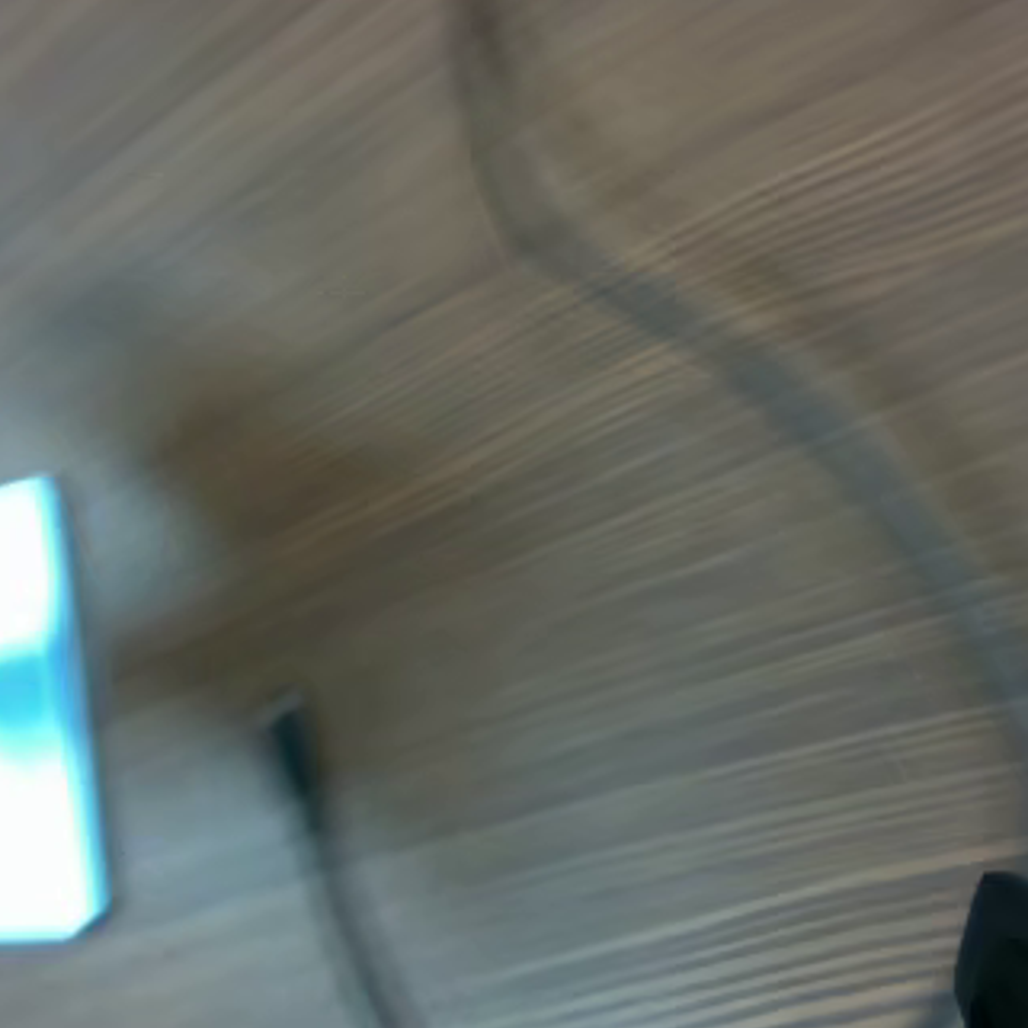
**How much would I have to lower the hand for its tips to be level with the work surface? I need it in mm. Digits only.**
162

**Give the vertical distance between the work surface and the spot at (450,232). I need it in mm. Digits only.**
0

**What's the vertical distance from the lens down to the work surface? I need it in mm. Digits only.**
248

